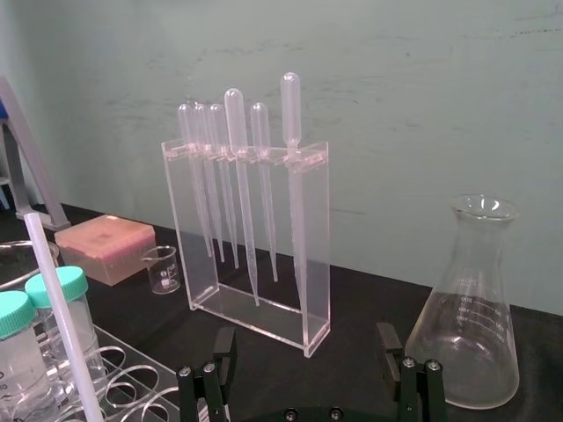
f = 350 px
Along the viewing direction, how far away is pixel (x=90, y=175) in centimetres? 120.0 centimetres
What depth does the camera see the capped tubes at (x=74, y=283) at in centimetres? 22.7 centimetres
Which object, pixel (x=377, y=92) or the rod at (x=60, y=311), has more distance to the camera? Pixel (x=377, y=92)
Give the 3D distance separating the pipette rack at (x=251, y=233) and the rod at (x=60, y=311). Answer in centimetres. 17.0 centimetres
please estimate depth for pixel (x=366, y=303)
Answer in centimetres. 38.2 centimetres
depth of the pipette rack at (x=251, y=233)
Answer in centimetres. 31.9 centimetres
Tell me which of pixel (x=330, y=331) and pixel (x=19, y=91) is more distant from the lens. Pixel (x=19, y=91)
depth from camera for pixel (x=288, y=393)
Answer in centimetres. 28.3 centimetres
